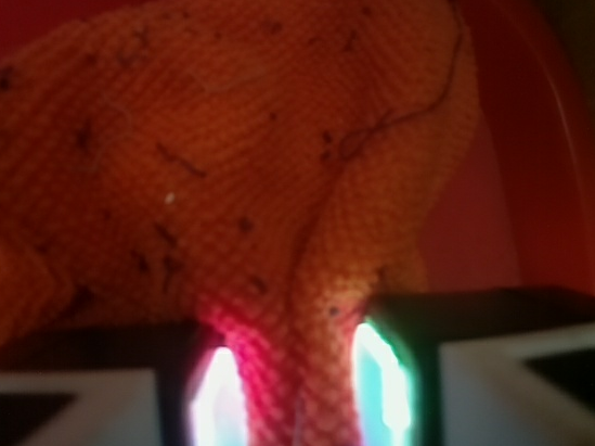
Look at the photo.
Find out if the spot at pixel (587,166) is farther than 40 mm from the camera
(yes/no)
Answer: Yes.
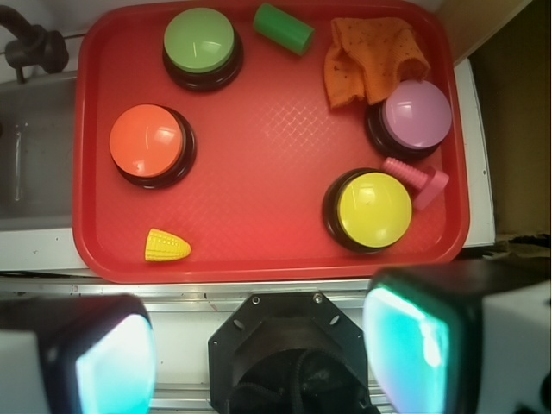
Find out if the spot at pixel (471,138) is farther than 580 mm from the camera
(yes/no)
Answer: No.
